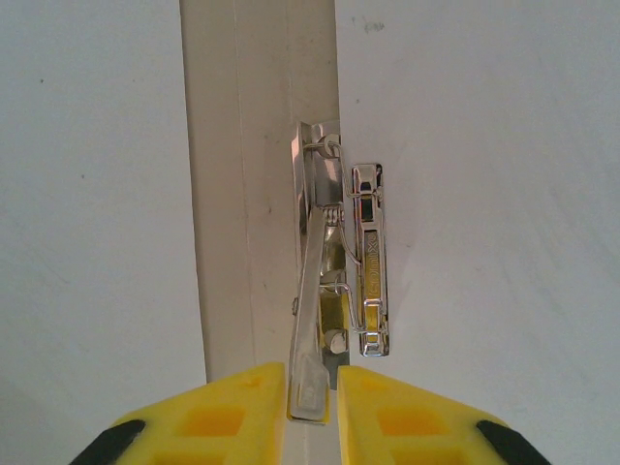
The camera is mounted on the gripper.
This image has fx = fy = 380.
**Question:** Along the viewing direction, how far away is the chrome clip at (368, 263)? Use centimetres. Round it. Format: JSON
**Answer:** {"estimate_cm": 14}

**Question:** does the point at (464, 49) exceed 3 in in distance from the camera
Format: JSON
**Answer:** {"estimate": true}

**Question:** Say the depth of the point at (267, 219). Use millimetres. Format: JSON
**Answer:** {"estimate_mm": 143}

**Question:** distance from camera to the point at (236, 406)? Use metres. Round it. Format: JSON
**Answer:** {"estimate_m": 0.07}

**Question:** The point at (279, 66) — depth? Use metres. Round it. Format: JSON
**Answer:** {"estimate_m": 0.14}

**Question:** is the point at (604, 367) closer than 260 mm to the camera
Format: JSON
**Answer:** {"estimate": true}

